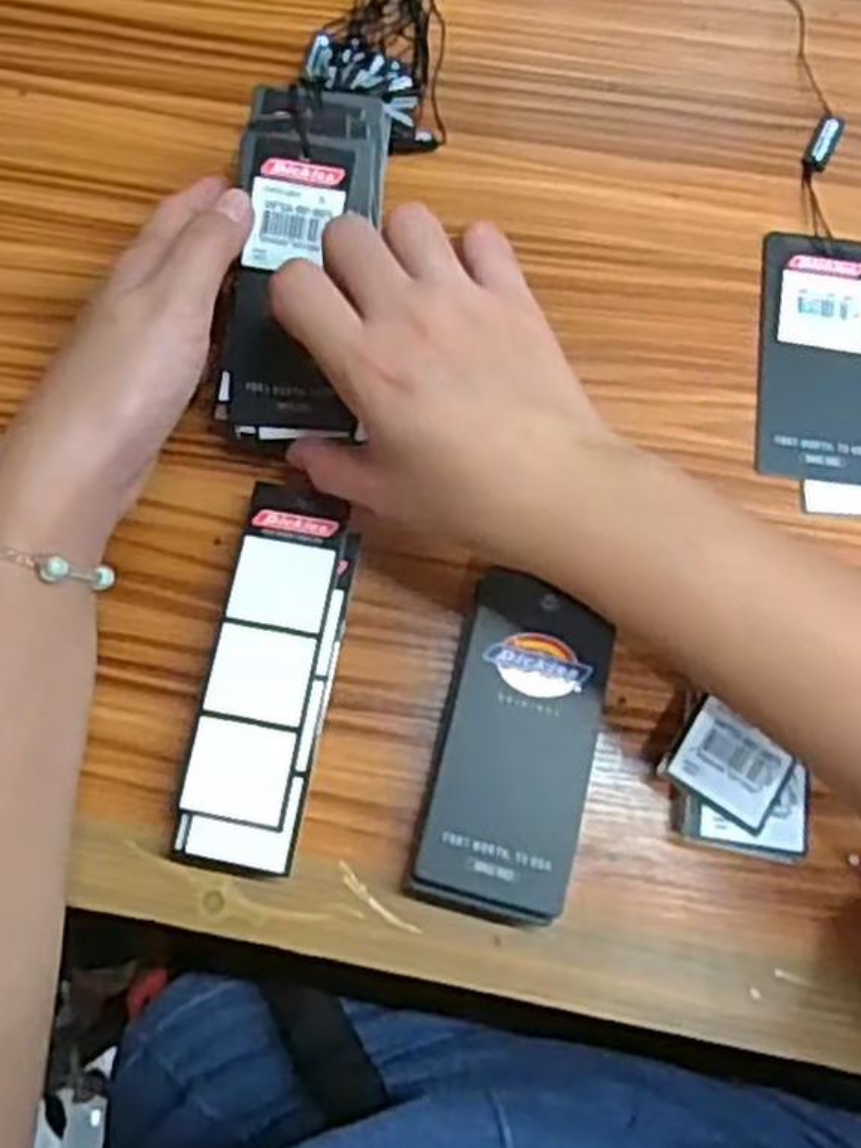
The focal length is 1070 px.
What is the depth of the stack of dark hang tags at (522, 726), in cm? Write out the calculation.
Edges: (553, 589), (479, 914)
Actual span ≈ 11.7 cm
Span in the image = √((553 - 479)² + (914 - 589)²) = 333 px
Distance from the camera = focal length × actual span / span in the image = 1070 × 11.7 / 333 = 37.6 cm
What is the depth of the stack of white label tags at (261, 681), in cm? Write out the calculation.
Edges: (311, 491), (224, 872)
Actual span ≈ 14.1 cm
Span in the image = √((311 - 224)² + (872 - 491)²) = 391 px
Distance from the camera = focal length × actual span / span in the image = 1070 × 14.1 / 391 = 38.6 cm
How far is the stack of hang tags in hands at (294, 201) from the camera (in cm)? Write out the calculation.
Edges: (320, 89), (281, 441)
Actual span ≈ 13.3 cm
Span in the image = √((320 - 281)² + (441 - 89)²) = 354 px
Distance from the camera = focal length × actual span / span in the image = 1070 × 13.3 / 354 = 40.2 cm
